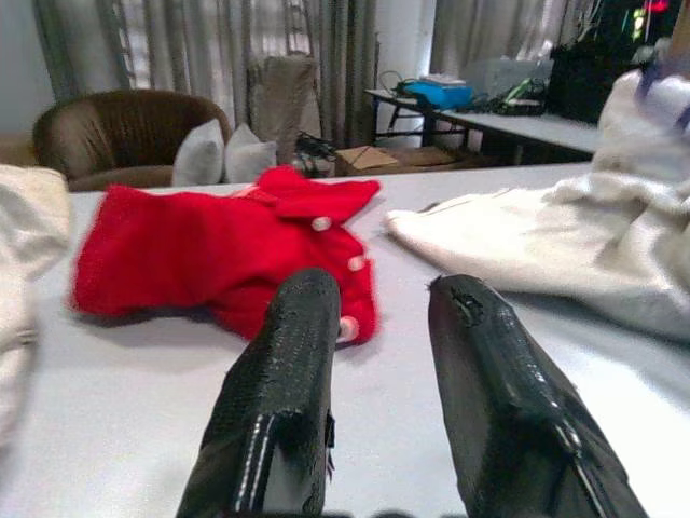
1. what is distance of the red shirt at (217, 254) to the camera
Somewhere near 31 centimeters.
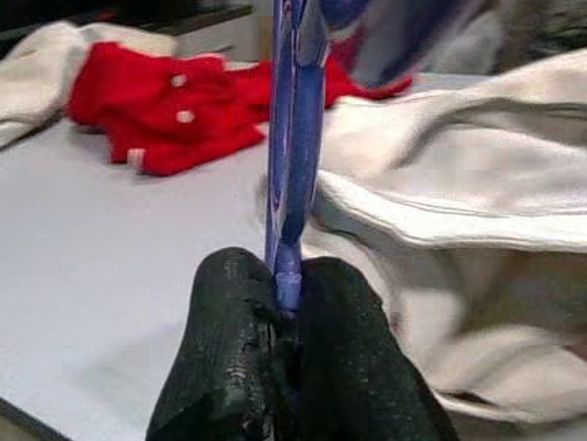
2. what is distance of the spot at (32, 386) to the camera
Somewhere near 26 centimeters.
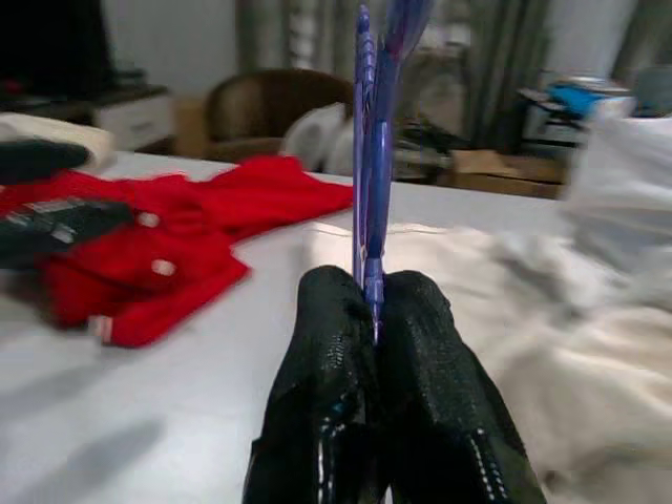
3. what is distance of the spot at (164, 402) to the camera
Somewhere near 26 centimeters.
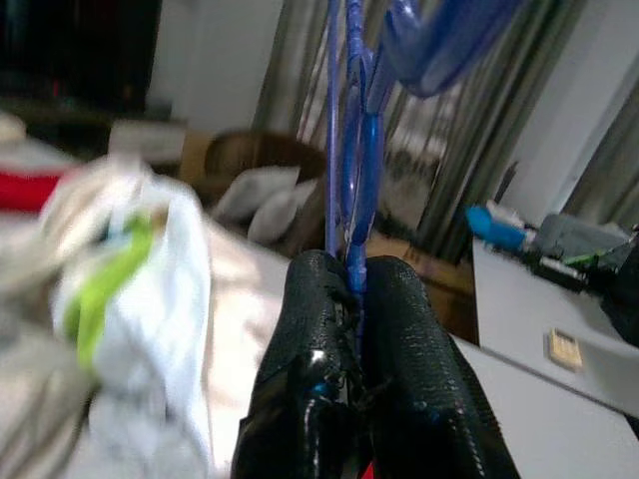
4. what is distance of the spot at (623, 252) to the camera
Somewhere near 108 centimeters.
